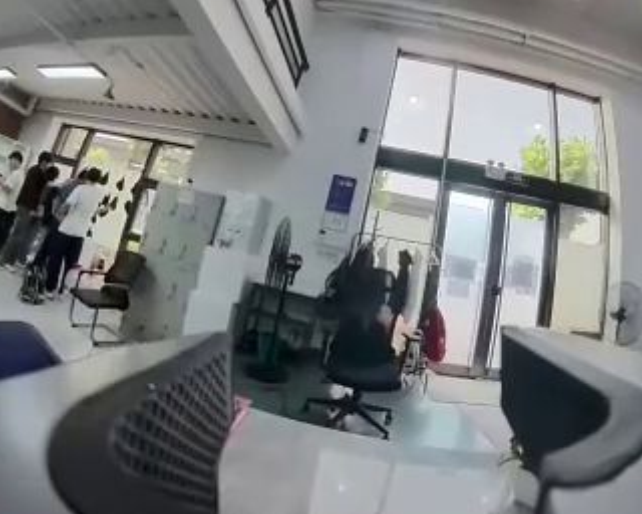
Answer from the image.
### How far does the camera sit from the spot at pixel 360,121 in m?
3.55

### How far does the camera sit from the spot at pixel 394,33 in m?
3.56

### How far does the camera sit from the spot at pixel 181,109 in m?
3.63

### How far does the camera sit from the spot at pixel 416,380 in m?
3.11

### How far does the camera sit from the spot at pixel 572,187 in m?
3.27

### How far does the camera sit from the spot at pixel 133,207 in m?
4.20

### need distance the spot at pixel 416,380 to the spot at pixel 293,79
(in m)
3.87

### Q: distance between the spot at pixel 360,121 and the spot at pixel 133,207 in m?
3.49

